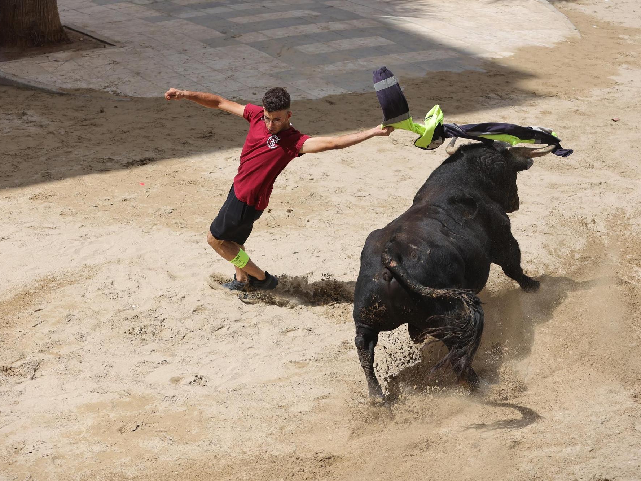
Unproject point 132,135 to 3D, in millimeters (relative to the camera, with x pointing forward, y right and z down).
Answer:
(16720, -2299, -1287)

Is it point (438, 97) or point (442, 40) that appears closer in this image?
point (438, 97)

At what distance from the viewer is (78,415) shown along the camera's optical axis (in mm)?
8477

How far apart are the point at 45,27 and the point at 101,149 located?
6756 millimetres

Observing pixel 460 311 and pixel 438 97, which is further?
pixel 438 97

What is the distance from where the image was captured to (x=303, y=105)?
734 inches

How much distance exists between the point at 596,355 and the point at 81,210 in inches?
232

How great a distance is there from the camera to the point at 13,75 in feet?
64.9

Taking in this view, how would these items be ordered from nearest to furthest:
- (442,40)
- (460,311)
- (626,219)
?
(460,311)
(626,219)
(442,40)

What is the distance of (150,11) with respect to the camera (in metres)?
26.4

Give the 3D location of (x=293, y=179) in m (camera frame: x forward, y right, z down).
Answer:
(15.08, -0.30, -0.68)

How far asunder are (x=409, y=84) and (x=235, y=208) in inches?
411

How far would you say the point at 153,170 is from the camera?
1517 cm

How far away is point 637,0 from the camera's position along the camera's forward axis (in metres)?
31.8

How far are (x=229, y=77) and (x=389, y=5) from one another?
933cm

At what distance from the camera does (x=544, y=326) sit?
34.4ft

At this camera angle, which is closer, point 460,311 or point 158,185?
point 460,311

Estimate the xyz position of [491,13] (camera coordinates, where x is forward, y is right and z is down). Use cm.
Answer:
(2858, 357, -475)

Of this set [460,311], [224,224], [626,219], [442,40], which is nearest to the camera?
[460,311]

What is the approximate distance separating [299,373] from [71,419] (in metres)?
1.73

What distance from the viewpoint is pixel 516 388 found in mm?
9078

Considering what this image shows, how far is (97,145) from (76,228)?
336cm

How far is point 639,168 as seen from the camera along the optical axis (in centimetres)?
1585
